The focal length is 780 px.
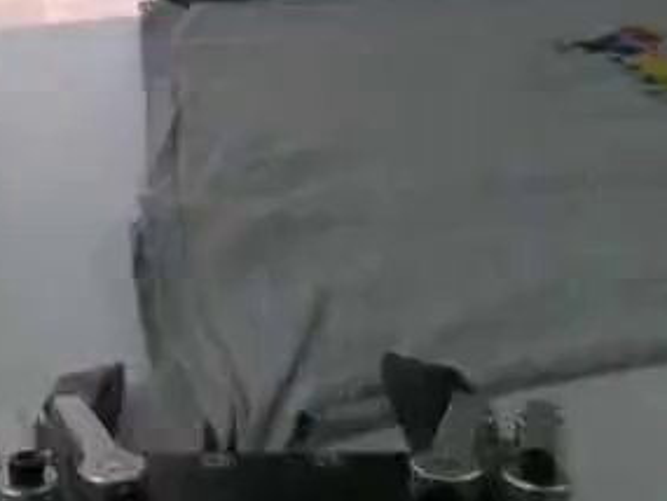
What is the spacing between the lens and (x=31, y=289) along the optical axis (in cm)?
26.6

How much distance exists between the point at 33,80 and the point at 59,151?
118 millimetres

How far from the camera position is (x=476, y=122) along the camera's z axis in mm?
395

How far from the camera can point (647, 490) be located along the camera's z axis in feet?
0.663

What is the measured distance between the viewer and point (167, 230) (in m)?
0.301

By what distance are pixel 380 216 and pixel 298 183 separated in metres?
0.045

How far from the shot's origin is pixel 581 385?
0.233 m

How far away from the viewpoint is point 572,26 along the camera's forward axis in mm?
534

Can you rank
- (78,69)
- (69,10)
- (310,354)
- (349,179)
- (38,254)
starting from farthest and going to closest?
(69,10) → (78,69) → (349,179) → (38,254) → (310,354)

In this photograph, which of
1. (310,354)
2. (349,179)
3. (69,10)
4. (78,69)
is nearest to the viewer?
(310,354)

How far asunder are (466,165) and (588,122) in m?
0.078

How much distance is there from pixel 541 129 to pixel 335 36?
18.5cm

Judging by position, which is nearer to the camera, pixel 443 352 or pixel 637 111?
pixel 443 352

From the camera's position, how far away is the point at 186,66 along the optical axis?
0.474 meters

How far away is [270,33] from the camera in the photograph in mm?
528

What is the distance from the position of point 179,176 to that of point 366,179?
0.083m

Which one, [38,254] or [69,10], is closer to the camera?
[38,254]

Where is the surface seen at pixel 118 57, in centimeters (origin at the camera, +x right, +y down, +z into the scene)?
(-14.4, -12.8, 49.2)

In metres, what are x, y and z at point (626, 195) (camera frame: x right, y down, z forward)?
(0.115, -0.023, 0.330)

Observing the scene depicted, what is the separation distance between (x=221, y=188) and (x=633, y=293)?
0.536 feet

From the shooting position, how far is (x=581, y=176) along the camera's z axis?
0.344 meters

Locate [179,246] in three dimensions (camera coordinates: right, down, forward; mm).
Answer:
(-60, -1, 291)

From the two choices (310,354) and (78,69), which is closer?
(310,354)
